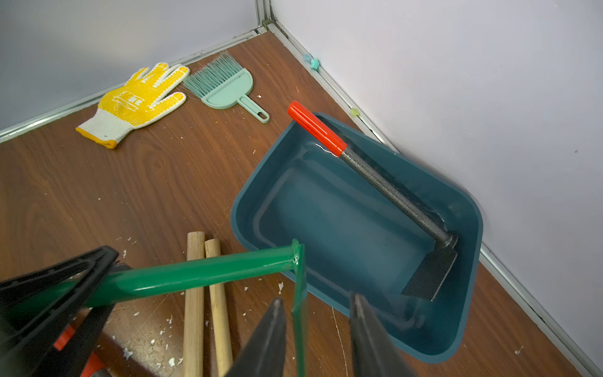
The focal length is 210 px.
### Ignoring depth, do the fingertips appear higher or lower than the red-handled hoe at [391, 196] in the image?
The fingertips are lower in the image.

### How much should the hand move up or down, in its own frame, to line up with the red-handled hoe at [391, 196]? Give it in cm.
Move the gripper 8.0 cm down.

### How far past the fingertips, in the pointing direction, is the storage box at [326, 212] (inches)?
I'd say 10.6 in.

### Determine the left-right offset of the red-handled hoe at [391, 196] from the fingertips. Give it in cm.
My estimate is 13.1 cm right.

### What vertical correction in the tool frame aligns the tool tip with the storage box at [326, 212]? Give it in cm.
The gripper should go 12.0 cm down.

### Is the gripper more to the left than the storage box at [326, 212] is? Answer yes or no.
Yes

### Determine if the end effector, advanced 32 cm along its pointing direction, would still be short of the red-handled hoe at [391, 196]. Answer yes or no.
No

